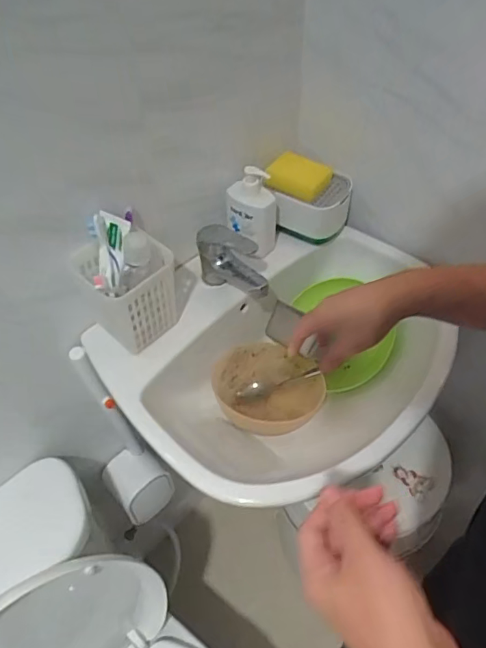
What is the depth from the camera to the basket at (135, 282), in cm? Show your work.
Opposite edges: (83, 245), (174, 324)
Physical size parallel to the image plane ≈ 16.0 cm
Apparent size = sqrt((174 - 83)^2 + (324 - 245)^2) = 121 px
Focal length ≈ 500 px
Depth = focal length * physical size / apparent size = 500 * 16.0 / 121 = 66.1 cm
